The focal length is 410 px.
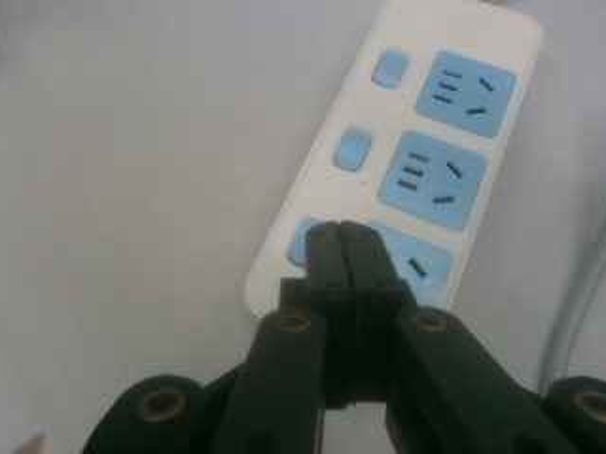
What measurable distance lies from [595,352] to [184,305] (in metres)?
0.168

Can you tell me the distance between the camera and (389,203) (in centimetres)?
15.5

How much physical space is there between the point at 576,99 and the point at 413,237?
122 mm

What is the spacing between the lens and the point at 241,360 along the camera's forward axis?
168mm

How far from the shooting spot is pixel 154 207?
0.191 meters

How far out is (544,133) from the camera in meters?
0.192

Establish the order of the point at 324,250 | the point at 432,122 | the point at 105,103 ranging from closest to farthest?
the point at 324,250
the point at 432,122
the point at 105,103

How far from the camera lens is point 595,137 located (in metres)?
0.190

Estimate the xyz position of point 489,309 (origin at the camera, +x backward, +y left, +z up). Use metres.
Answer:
(-0.169, -0.077, -0.034)

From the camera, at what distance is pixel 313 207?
15.6cm

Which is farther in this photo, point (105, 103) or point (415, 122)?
point (105, 103)

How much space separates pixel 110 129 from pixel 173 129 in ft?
0.106

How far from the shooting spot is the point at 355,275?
0.086 m

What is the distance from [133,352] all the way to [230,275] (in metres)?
0.051

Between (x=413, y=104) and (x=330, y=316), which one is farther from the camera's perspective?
(x=413, y=104)

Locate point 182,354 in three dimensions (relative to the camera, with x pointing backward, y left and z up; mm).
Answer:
(-170, 50, -53)

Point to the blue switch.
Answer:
(298, 239)

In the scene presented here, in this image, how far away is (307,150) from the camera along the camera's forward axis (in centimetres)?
19.6

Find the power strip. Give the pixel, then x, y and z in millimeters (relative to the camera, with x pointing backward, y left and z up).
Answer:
(319, 190), at (-159, -6, 14)
